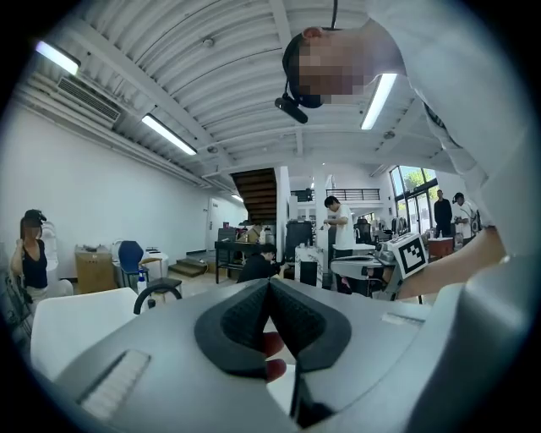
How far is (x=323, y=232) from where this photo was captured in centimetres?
234.4

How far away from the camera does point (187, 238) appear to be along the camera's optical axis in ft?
11.608

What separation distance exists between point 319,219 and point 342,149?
67.81 inches

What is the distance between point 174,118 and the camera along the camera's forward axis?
1403 millimetres

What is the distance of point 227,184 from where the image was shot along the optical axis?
14.637ft

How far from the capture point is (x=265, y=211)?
15.117ft

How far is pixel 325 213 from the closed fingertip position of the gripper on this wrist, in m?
2.624

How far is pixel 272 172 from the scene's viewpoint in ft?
11.388

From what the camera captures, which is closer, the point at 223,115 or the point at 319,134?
the point at 223,115

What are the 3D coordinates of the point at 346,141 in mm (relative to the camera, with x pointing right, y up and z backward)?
(1586, 1560, -2231)

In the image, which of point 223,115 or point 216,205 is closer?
point 223,115

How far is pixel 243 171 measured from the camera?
3275 millimetres

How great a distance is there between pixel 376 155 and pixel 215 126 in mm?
3466

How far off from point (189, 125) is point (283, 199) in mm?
2637

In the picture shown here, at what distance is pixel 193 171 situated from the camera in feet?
11.582

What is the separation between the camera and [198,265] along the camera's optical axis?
112.61 inches

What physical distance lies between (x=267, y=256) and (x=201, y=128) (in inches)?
97.63

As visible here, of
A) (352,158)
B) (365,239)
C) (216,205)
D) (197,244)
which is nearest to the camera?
(352,158)

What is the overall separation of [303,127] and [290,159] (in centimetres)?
99.1

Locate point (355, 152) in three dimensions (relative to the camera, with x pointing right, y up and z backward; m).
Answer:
(1.936, 1.444, -2.425)

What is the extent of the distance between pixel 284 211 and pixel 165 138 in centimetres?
332.0

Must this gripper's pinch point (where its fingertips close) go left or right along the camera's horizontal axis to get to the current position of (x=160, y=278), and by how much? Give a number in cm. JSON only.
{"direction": "left", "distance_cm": 142.2}

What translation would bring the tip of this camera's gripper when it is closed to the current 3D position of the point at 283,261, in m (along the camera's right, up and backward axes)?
(0.289, -0.992, -2.688)

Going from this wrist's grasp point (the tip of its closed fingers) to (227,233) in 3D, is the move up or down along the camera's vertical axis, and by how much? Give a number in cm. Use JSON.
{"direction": "down", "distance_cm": 38.7}

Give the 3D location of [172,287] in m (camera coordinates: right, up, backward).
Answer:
(-0.372, -0.270, -0.375)

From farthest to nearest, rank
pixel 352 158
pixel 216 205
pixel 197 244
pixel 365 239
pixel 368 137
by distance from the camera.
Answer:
pixel 216 205 → pixel 197 244 → pixel 365 239 → pixel 352 158 → pixel 368 137

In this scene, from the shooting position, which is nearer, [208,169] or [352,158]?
[352,158]
